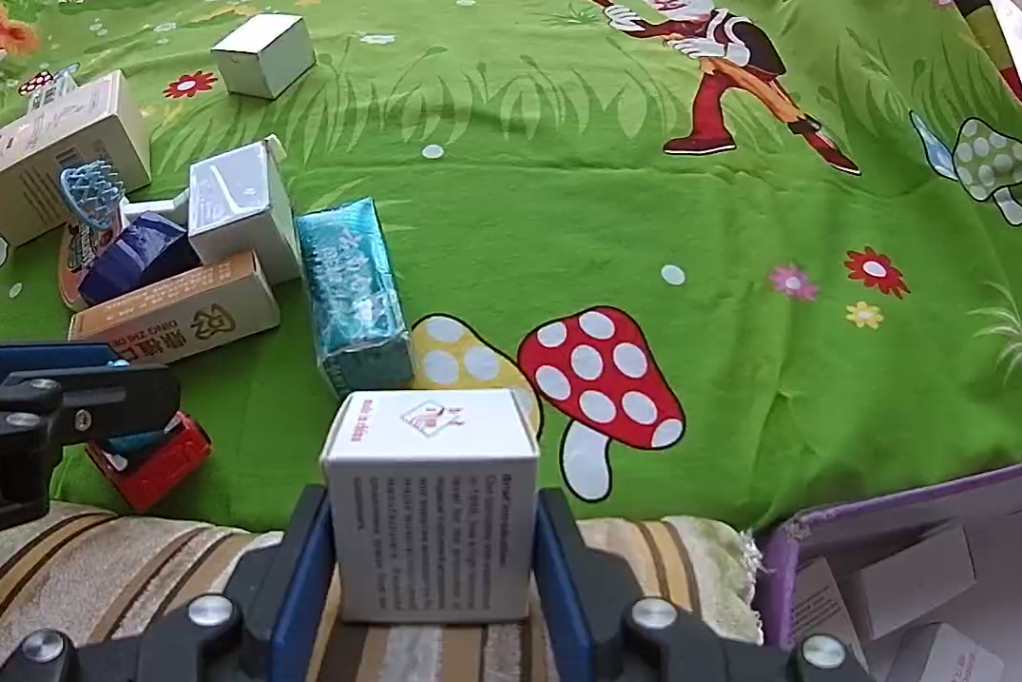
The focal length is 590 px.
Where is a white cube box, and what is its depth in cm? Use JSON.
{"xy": [433, 518], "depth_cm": 10.8}
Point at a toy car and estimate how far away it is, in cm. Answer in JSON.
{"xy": [162, 466], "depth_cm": 17.2}
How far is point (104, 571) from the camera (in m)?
0.125
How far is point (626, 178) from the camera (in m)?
0.247
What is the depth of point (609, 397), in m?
0.195
